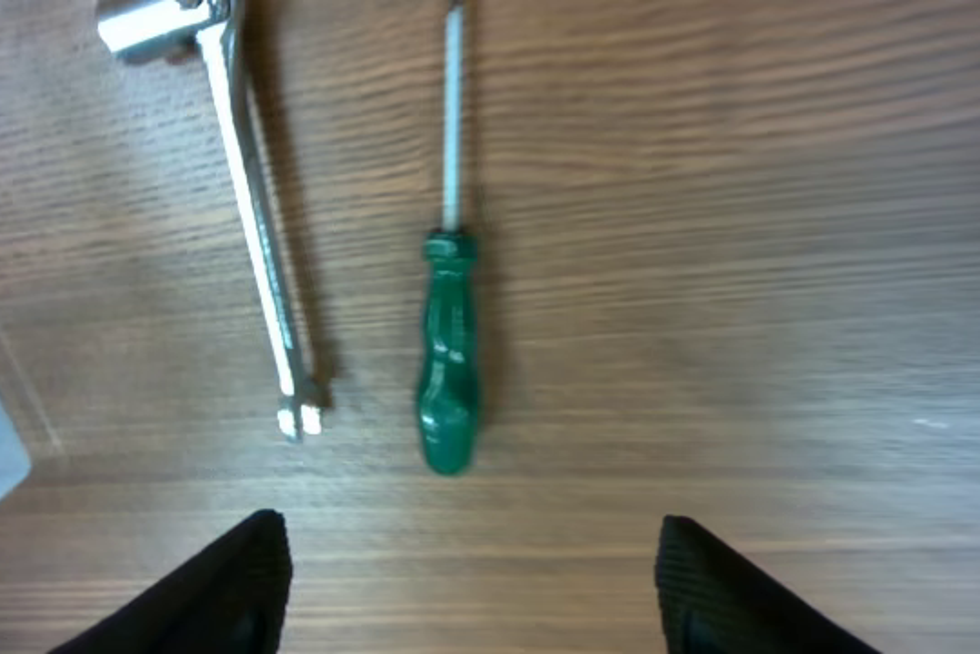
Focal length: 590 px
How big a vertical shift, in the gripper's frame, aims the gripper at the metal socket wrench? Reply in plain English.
Approximately 3.1 in up.

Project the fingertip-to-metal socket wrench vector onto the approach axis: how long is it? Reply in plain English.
3.4 in more.

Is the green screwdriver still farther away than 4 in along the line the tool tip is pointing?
No.

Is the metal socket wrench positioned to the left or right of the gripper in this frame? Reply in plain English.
The metal socket wrench? left.

